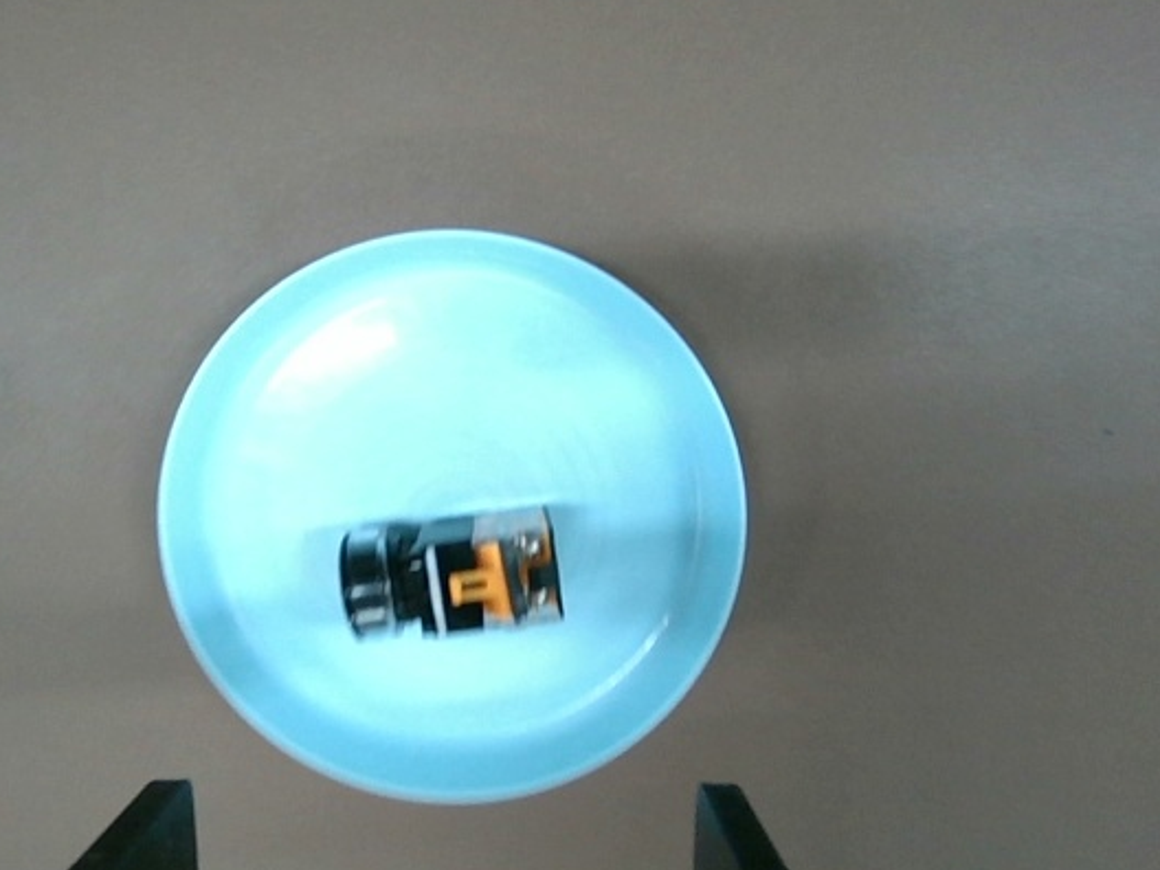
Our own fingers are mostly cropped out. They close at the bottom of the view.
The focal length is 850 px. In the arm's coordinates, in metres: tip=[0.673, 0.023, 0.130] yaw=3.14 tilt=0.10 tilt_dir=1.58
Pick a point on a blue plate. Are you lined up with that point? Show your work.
Blue plate: pixel (427, 376)
Spot straight below the gripper: (468, 618)
Error right in the picture ≈ -0.011 m
Error up in the picture ≈ 0.083 m
Picture right, in the arm's axes = (cos(yaw), sin(yaw)) = (cos(3.14), sin(3.14)) = (-1.000, 0.002)
Picture up, in the arm's axes = (-sin(yaw), cos(yaw)) = (-0.002, -1.000)
Move = error right × picture right + error up × picture up = -0.011 × (-1.000, 0.002) + 0.083 × (-0.002, -1.000) = (0.011, -0.083) m
Goal = tip + move = (0.673, 0.023) + (0.011, -0.083) = (0.684, -0.060) m
Distance to move = √(0.011² + (-0.083)²) = 0.084 m
Lined up (within 0.02 m)? 0.084 ≥ 0.02, so no
